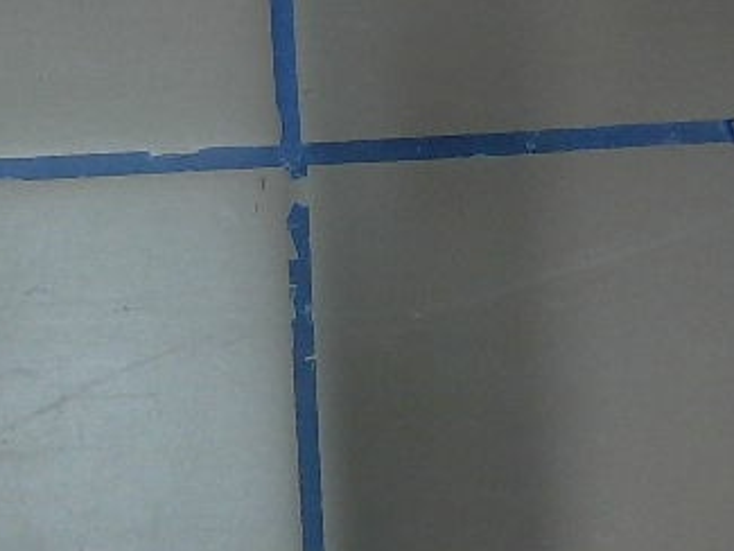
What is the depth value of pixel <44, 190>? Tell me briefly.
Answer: Pixel <44, 190> sits about 17.9 inches away.
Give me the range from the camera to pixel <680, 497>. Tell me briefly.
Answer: Approximately 19.8 inches.
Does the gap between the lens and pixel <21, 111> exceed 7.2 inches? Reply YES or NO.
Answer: YES.
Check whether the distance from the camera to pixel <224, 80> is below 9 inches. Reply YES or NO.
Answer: NO.
